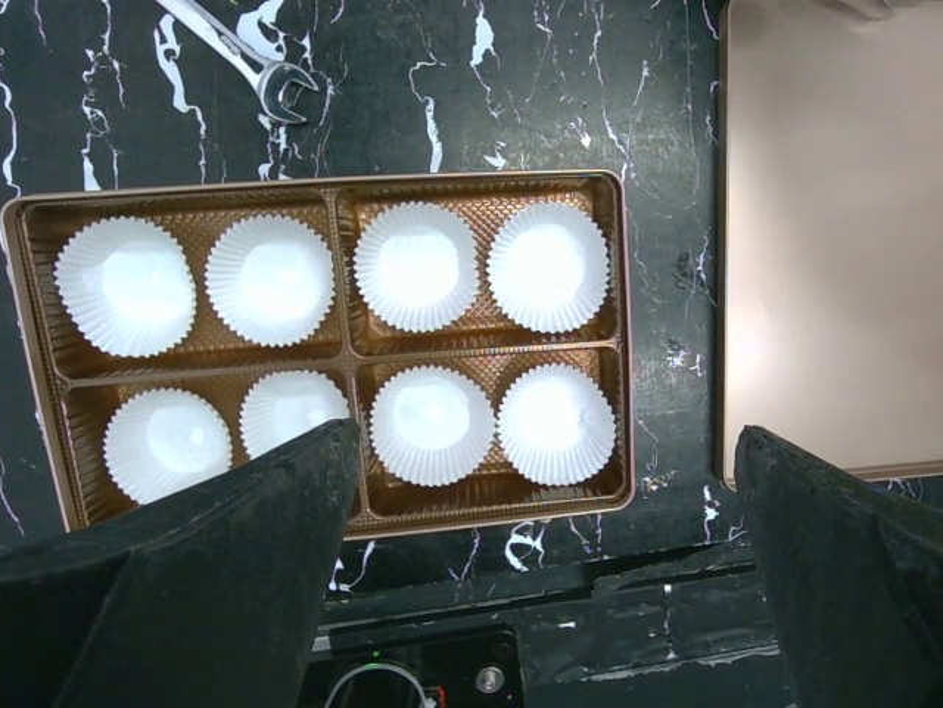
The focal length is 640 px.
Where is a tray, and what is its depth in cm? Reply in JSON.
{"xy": [316, 185], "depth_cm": 33.2}
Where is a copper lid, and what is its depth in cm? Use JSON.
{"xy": [870, 236], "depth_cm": 42.9}
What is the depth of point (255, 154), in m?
0.37
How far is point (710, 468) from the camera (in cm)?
44.7
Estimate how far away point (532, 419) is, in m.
0.39
